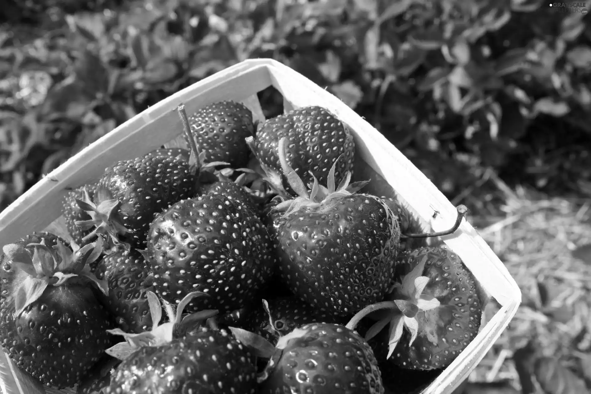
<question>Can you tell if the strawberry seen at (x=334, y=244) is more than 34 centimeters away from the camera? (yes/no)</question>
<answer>No</answer>
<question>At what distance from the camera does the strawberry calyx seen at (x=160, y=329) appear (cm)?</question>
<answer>20.4 centimeters</answer>
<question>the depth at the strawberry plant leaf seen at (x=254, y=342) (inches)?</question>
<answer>8.2 inches</answer>
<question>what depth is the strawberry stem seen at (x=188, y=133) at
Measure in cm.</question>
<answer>25.1 centimeters</answer>
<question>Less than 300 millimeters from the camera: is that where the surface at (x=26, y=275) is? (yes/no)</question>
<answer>Yes</answer>
